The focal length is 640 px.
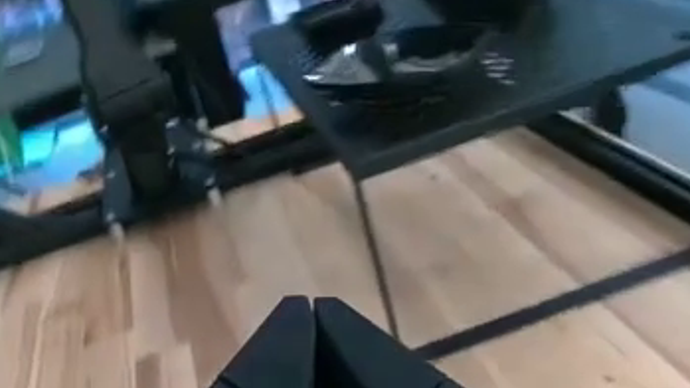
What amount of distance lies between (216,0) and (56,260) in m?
0.621

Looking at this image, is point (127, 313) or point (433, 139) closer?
point (433, 139)

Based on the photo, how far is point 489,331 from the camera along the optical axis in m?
0.434

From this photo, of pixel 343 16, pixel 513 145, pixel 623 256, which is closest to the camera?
pixel 623 256

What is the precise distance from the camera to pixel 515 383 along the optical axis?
1.289 ft

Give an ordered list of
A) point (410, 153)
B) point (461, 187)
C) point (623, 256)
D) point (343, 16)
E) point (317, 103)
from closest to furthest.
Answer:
point (410, 153) → point (317, 103) → point (623, 256) → point (343, 16) → point (461, 187)

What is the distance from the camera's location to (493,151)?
2.095 ft

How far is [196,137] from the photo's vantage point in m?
0.732

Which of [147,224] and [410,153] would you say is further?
[147,224]

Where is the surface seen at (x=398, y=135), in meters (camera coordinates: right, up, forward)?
(0.028, 0.031, 0.358)

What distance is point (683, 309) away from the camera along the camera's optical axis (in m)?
0.419

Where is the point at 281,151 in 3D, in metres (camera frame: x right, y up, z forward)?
(-0.071, 0.046, 0.705)

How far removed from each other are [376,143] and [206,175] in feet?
1.169

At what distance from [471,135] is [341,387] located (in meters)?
0.289

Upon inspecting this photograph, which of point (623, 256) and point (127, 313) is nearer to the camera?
point (623, 256)

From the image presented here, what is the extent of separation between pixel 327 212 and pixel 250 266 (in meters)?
0.096

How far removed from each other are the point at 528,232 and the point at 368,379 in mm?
462

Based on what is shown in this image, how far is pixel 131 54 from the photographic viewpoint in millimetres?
605

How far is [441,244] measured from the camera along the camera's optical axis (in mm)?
526

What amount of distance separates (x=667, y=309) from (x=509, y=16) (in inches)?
8.46

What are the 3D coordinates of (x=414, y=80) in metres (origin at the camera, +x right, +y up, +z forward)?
(0.037, 0.063, 0.370)

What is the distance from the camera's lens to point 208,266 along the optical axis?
1.858 feet

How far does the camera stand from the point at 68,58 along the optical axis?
113.6 centimetres
